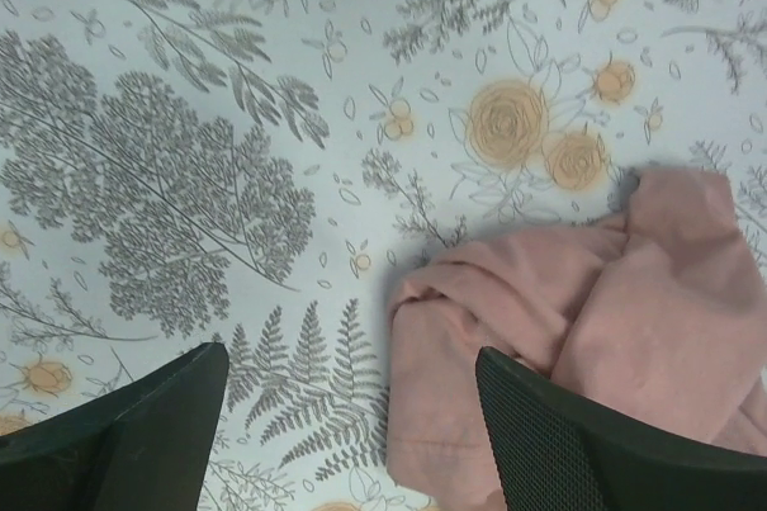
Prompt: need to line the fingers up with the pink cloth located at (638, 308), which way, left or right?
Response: For the pink cloth, it's right.

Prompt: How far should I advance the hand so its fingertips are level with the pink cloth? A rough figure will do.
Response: I'd say 5 cm.

